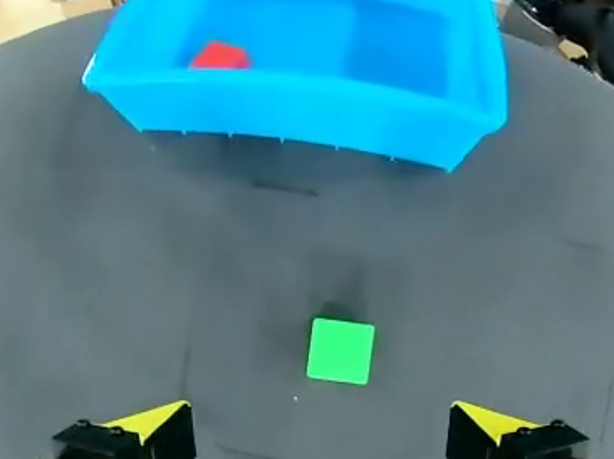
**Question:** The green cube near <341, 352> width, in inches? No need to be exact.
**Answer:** Best guess: 1 in.

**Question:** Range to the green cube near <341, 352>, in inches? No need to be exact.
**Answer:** 6 in, roughly.

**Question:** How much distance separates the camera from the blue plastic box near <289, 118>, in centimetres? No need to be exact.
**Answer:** I'd estimate 18 cm.

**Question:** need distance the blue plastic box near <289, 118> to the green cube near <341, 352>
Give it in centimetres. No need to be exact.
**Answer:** ~13 cm

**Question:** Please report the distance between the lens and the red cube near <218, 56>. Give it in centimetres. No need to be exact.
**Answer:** It's roughly 18 cm from the lens.

